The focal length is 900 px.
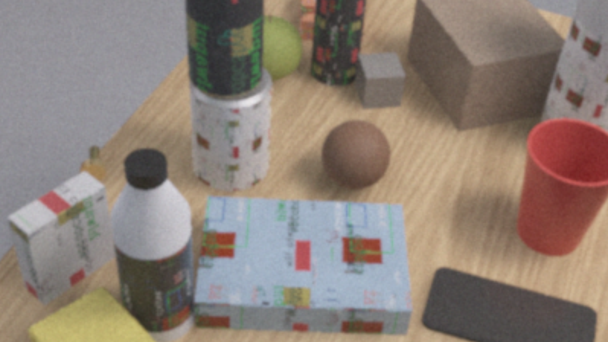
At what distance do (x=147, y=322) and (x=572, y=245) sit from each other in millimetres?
385

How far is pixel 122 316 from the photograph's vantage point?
0.700m

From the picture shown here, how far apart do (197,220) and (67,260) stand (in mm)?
132

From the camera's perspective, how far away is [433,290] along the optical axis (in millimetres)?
773

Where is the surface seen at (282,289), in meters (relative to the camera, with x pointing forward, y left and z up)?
(0.734, 0.017, -0.097)

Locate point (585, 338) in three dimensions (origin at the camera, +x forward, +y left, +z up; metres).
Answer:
(0.744, -0.236, -0.140)

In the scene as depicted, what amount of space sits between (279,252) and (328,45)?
0.275 meters

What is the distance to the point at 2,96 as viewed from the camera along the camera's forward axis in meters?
2.376

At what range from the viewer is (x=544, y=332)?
74.6cm

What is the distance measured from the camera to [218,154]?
0.823 metres

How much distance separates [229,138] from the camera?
0.807m

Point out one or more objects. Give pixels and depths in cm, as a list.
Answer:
- bottle [154, 248]: 65.0 cm
- cup [558, 200]: 76.2 cm
- phone [511, 319]: 75.4 cm

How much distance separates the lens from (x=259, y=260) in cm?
75.5

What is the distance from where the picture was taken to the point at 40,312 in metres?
0.746
